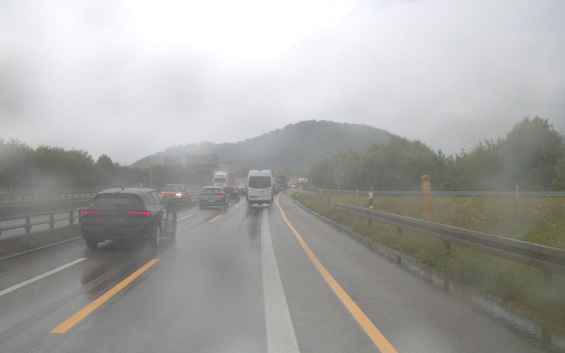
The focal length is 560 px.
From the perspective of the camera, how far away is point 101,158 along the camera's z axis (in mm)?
12547

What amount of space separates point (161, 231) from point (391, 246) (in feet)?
19.9

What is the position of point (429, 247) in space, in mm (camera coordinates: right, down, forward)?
(3252, 1500, 12518)

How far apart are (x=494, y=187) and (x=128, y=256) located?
50028 mm

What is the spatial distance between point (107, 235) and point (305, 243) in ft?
18.0

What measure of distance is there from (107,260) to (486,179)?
51.5 m

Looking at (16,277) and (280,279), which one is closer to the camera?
(280,279)

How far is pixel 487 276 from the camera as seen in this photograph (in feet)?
29.6

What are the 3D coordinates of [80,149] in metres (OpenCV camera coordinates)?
(-4.47, -0.56, 12.33)

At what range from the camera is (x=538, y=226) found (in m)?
17.7

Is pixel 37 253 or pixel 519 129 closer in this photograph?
pixel 37 253

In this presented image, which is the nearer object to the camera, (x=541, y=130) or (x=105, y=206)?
(x=105, y=206)

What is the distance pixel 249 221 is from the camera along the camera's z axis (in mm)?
39247

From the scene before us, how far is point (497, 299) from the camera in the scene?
8.28 m

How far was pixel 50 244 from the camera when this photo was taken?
41.3ft

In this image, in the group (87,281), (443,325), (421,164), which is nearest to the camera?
(443,325)

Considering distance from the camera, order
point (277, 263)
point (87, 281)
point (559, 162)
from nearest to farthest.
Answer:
1. point (277, 263)
2. point (87, 281)
3. point (559, 162)

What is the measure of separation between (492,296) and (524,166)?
48.5 meters

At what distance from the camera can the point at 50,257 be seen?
42.8ft

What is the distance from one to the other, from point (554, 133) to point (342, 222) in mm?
37507

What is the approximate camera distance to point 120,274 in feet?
40.8

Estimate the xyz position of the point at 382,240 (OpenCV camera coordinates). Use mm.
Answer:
(2856, 1756, 16140)

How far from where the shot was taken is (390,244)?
15073mm
